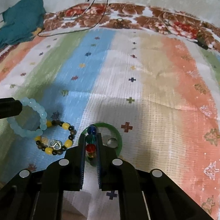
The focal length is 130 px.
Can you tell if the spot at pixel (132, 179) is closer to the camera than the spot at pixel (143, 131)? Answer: yes
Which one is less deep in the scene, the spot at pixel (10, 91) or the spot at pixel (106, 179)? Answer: the spot at pixel (106, 179)
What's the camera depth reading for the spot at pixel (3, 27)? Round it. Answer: 48 centimetres
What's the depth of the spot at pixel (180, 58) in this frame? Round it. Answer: 35 centimetres
